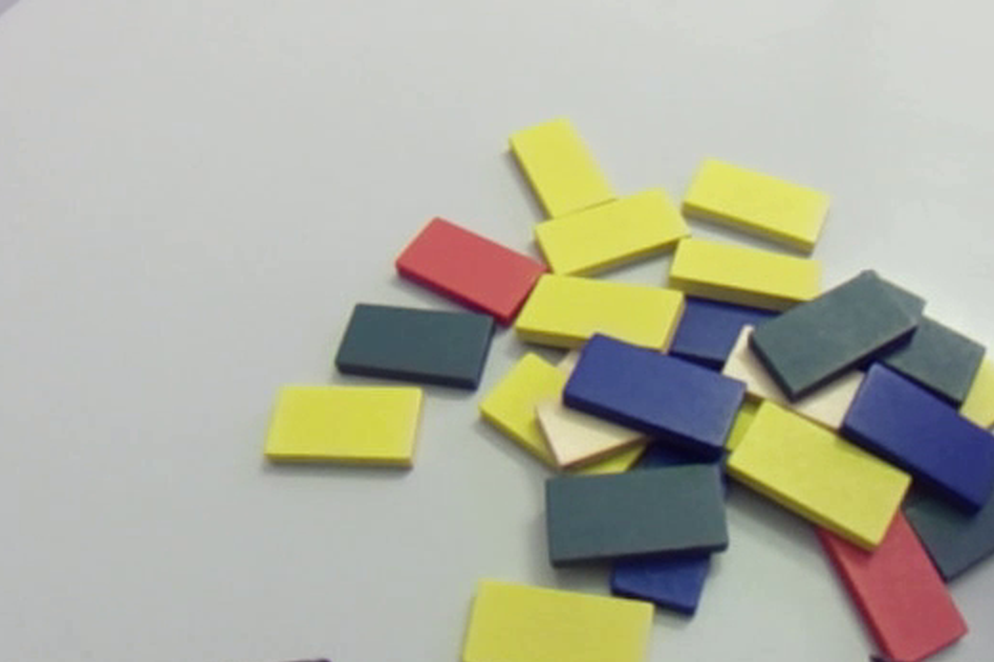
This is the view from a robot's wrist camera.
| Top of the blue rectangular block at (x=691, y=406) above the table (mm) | 16 |
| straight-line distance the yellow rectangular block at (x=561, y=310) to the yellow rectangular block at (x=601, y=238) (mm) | 30 |
